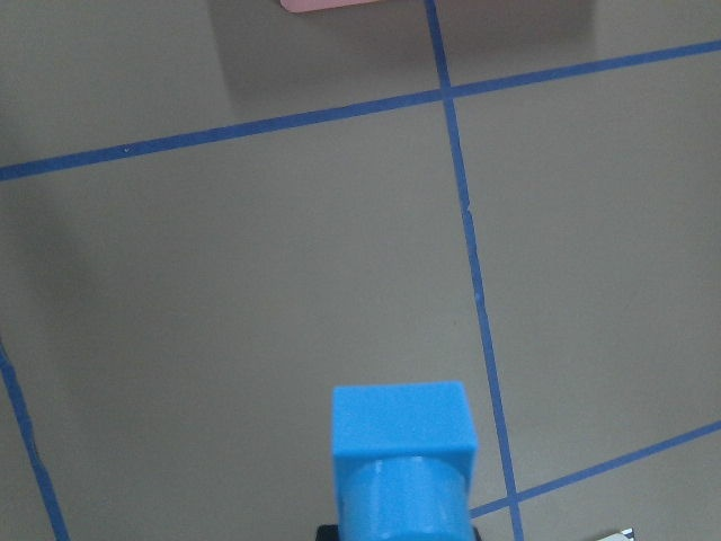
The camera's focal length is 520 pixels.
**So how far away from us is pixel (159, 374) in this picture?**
0.436 metres

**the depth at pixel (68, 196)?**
0.404 metres

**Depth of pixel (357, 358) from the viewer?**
0.473 metres

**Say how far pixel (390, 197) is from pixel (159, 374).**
0.247 metres

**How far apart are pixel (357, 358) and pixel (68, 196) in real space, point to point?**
0.271 metres

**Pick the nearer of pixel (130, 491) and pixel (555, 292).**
pixel (130, 491)

